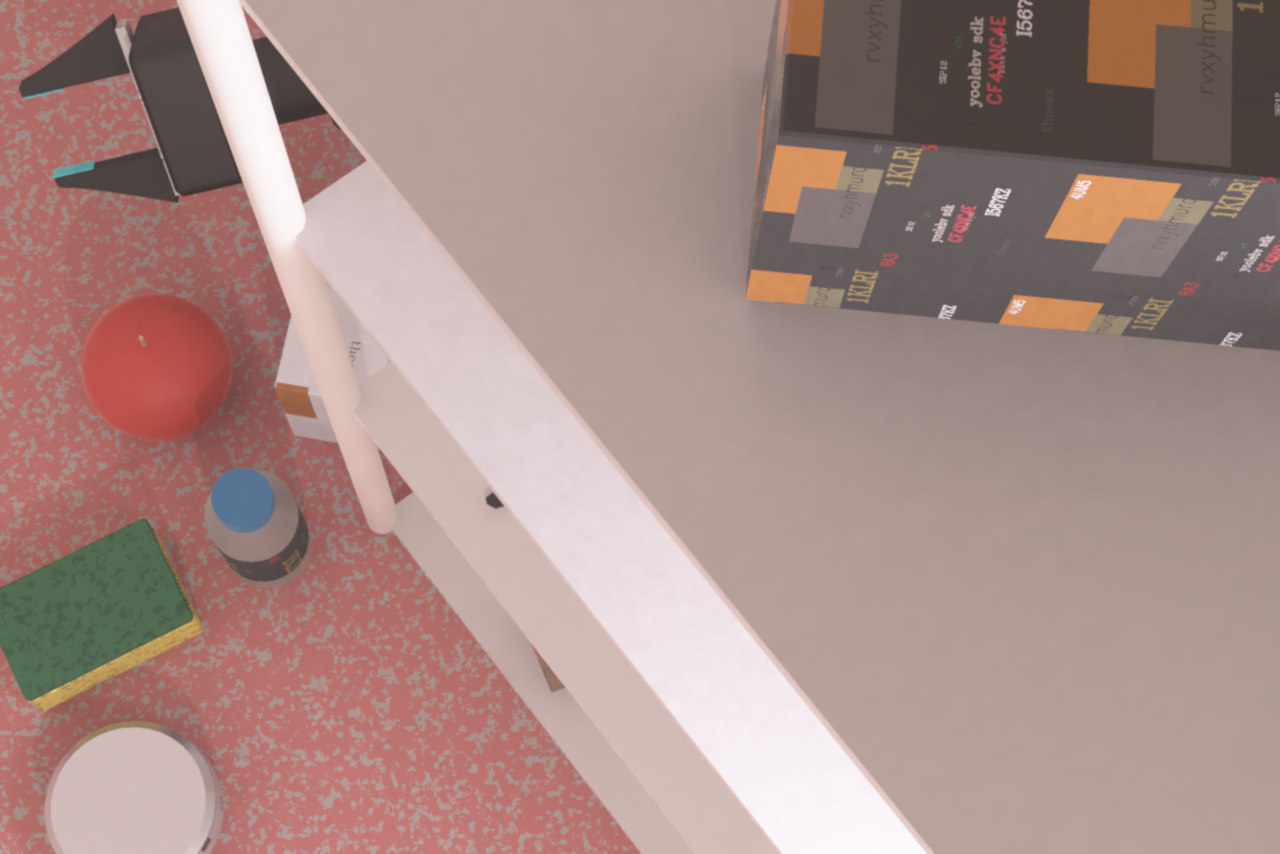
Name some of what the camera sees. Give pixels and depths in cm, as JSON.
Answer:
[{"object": "sponge", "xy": [93, 615], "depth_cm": 110.5}]

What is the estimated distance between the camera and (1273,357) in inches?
21.58

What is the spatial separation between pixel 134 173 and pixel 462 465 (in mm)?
290

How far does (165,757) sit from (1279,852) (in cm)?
69.7

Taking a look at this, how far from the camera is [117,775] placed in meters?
1.08

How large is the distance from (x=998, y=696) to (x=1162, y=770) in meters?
0.04

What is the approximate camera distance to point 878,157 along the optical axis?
462 mm

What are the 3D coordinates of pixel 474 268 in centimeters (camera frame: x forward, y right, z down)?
(55.0, -4.2, -4.0)

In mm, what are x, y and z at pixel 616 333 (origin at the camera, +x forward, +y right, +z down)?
(545, -6, -24)

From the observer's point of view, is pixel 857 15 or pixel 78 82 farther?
pixel 78 82

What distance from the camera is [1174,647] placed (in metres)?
0.53

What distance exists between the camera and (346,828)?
1111mm

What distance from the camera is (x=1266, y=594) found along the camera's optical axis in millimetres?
529

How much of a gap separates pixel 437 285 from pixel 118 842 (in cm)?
44.2

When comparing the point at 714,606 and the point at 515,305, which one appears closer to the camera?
the point at 515,305

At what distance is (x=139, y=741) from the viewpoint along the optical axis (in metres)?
1.09

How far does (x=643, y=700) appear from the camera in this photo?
924mm

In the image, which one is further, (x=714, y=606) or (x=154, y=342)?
(x=154, y=342)
